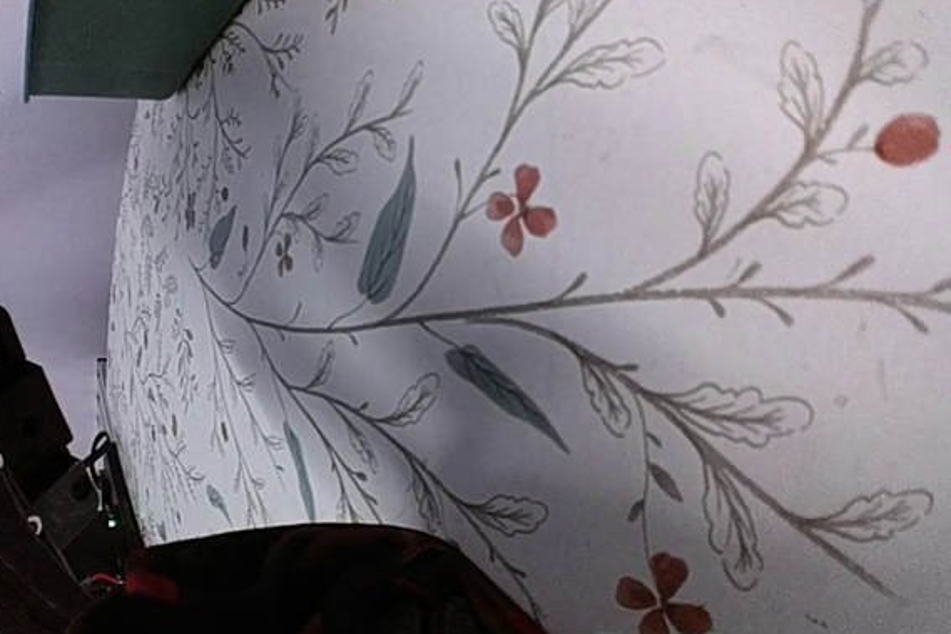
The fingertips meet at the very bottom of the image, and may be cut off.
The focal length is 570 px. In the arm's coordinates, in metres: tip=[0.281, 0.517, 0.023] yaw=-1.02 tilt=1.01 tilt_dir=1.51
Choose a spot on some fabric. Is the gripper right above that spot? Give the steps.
Fabric: pixel (533, 248)
Spot straight below the gripper: (461, 608)
Error right in the picture: about 0.020 m
Error up in the picture: about 0.064 m
Picture right, in the arm's axes = (cos(yaw), sin(yaw)) = (cos(-1.02), sin(-1.02)) = (0.523, -0.852)
Picture up, in the arm's axes = (-sin(yaw), cos(yaw)) = (0.852, 0.523)
Move = error right * picture right + error up * picture up = 0.020 * (0.523, -0.852) + 0.064 * (0.852, 0.523) = (0.065, 0.016) m
New position = tip + move = (0.281, 0.517) + (0.065, 0.016) = (0.346, 0.533) m
Distance to move = sqrt(0.065^2 + 0.016^2) = 0.067 m
Lined up (within 0.02 m)? 0.067 >= 0.02, so no
